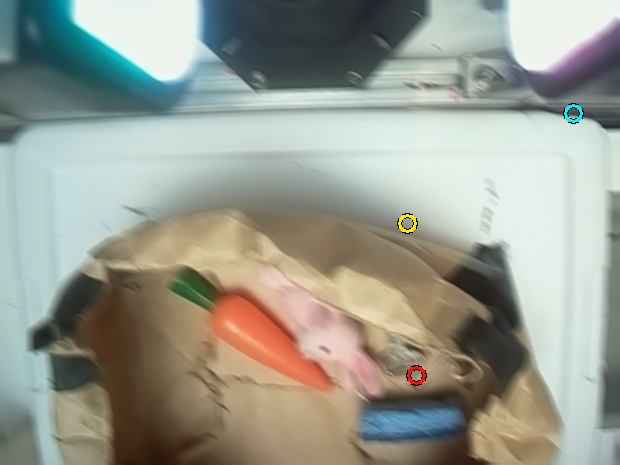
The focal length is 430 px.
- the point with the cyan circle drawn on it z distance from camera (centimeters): 29.7
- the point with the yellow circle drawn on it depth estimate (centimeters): 30.5
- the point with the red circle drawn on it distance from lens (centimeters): 30.1
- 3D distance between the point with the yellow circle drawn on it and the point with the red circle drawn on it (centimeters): 10.9
